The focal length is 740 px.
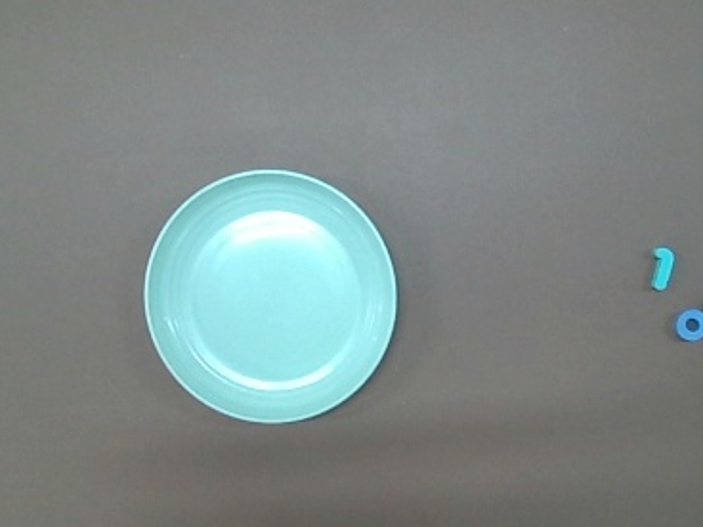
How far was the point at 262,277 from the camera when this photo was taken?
59.5 cm

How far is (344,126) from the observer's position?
1.961ft

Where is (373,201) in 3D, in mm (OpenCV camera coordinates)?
(17, -49, 597)

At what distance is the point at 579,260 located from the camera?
593 mm

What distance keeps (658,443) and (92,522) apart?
47.4 centimetres

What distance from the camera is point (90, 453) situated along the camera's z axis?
60.6cm

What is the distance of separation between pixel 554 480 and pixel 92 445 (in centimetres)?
38.5

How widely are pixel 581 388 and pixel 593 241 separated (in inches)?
4.65

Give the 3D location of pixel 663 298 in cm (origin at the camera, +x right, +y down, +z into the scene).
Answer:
(24.8, 2.9, 59.2)

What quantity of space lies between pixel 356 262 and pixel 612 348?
21.6cm

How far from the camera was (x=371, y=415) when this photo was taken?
1.966 feet

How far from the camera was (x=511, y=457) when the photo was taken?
59.6 centimetres

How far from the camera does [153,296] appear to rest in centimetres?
58.1

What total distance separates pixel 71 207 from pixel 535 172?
37.5cm

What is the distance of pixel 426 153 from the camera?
596 mm

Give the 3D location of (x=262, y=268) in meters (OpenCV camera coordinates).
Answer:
(-0.071, 0.005, 0.595)

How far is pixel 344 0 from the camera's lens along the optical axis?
596 millimetres

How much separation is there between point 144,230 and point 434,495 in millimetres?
322
